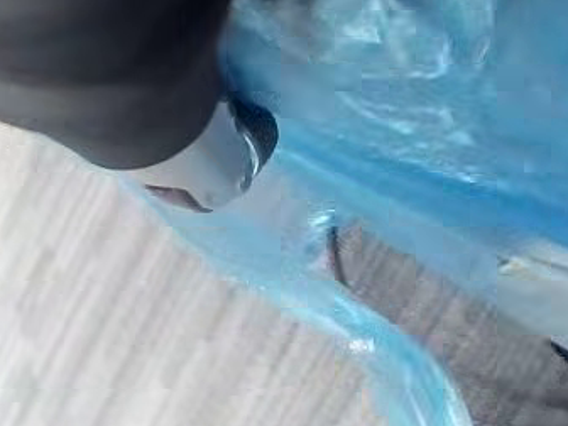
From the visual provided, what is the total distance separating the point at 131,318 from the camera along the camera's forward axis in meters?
0.906

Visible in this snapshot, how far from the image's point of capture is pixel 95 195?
1160 mm

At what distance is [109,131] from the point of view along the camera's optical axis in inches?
3.36

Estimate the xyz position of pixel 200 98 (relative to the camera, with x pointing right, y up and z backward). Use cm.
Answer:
(-1.5, 2.1, -9.2)

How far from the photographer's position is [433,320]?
1.688 feet

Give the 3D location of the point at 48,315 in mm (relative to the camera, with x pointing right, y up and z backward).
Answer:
(-525, -224, -1152)

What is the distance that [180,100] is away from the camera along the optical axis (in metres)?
0.087

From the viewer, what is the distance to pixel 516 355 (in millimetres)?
445

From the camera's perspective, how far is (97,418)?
2.946 ft

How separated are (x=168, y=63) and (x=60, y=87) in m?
0.017

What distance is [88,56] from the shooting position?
7.4 centimetres

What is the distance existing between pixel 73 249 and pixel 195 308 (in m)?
0.512

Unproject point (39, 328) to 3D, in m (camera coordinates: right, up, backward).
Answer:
(-0.546, -0.255, -1.161)

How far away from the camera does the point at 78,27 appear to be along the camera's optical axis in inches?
3.22
